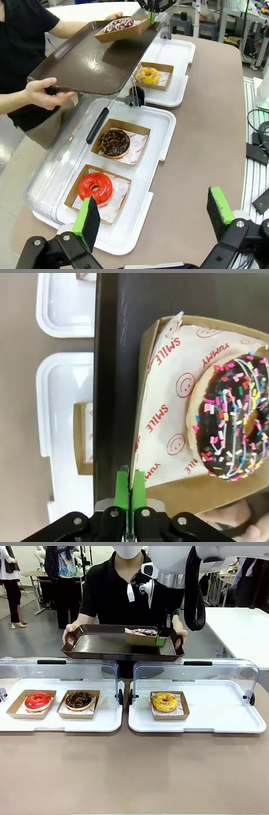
Between the printed paper liner at x=169, y=420 and the point at x=243, y=529, the more distant from the lens is the point at x=243, y=529.
The range from the camera to the point at x=154, y=393 is 16.8 cm.
The estimated depth of the point at x=69, y=451 from the camera is 41.4 cm.
Relative to the camera, the point at x=26, y=458 sits at a depth of 41.1 cm.
From the viewpoint of this photo, the point at x=76, y=515 is 9.9 cm away.
Measured in 3D, the distance from the printed paper liner at x=169, y=420 to the point at x=155, y=313 is 8.5 cm.
